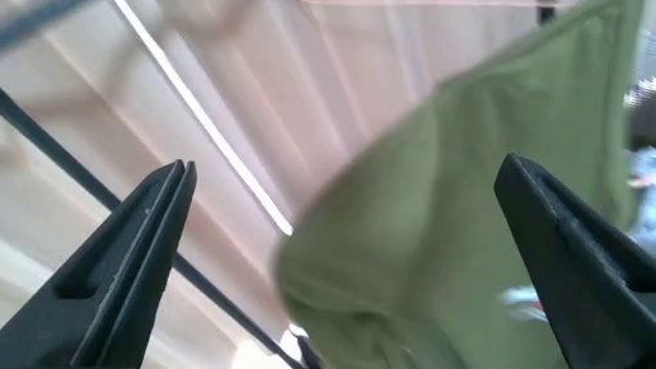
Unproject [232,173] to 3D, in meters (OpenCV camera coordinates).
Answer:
(-0.186, -0.022, 0.803)

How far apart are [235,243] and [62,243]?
0.368m

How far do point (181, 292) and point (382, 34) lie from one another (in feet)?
2.401

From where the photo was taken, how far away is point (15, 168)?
64.3 centimetres

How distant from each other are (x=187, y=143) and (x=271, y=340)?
46.9 cm

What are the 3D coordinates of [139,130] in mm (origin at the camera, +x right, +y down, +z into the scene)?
(-332, -96, 725)

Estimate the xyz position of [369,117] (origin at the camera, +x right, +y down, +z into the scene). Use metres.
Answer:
(0.090, -0.149, 0.935)

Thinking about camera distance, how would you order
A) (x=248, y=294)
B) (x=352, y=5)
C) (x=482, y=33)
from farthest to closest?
(x=248, y=294) → (x=482, y=33) → (x=352, y=5)

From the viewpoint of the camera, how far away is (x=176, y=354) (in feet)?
3.503

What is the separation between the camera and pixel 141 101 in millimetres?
669

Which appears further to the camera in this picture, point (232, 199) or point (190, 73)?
point (232, 199)

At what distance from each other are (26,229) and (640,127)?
4.782 ft

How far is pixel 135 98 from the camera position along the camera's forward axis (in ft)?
2.182

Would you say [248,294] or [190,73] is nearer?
[190,73]

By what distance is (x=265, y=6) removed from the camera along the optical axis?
0.657 meters

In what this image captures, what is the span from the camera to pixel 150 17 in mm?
579

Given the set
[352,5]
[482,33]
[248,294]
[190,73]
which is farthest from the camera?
[248,294]

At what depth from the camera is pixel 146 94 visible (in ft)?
2.144

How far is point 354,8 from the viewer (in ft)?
2.479

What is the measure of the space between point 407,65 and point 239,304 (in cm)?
70.1

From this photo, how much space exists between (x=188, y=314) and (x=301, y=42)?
721 mm

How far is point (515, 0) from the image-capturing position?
920 mm

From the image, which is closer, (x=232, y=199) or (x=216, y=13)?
(x=216, y=13)
